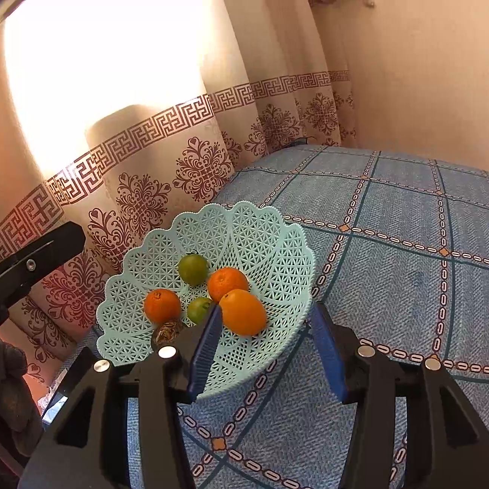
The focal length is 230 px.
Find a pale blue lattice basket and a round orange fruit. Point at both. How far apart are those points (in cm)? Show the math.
Pale blue lattice basket: pixel (248, 238), depth ≈ 26.0 cm
Round orange fruit: pixel (227, 279), depth ≈ 20.8 cm
Offset in the image plane ≈ 4.2 cm
Depth offset = 26.0 - 20.8 = 5.2 cm
Straight-line distance = √(offset in the image plane² + depth offset²) = √(4.2² + 5.2²) = 6.7 cm
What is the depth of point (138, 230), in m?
0.377
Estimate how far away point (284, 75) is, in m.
0.470
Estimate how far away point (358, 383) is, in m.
0.064
